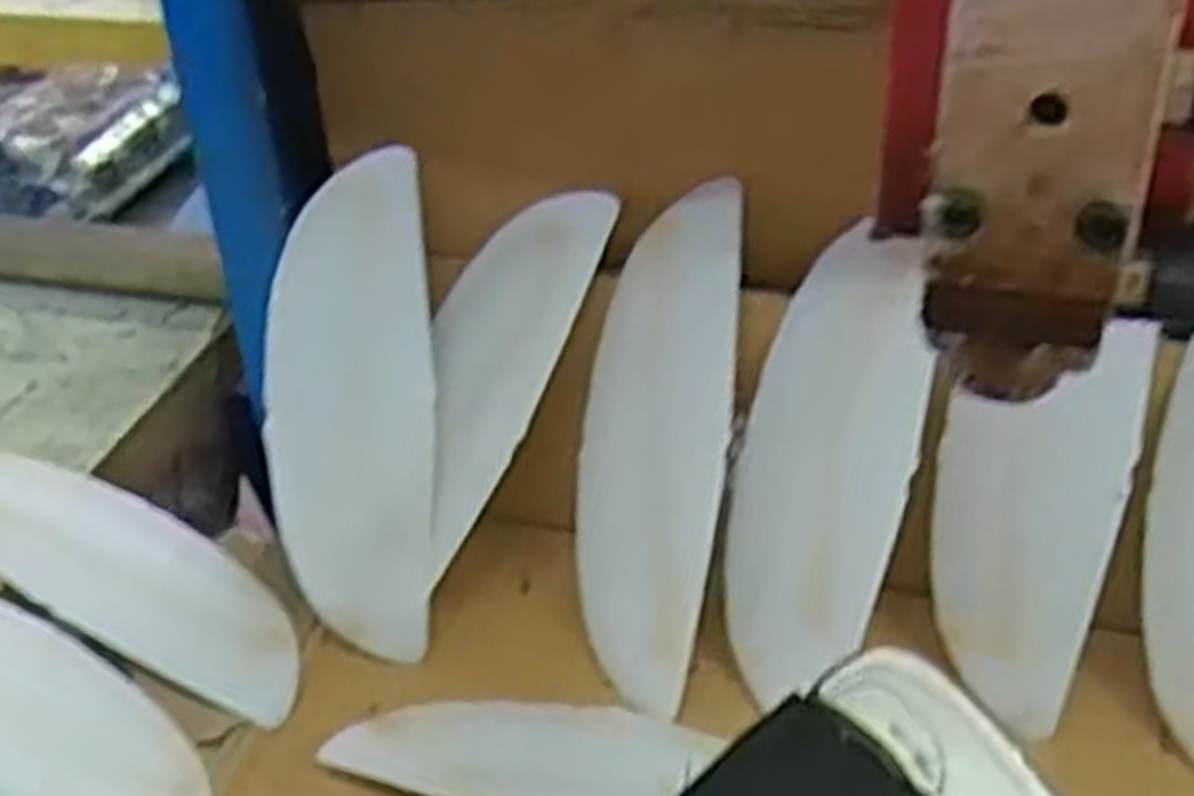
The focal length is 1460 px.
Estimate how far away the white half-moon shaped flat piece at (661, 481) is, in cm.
62.0
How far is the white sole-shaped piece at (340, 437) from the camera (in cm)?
63.6
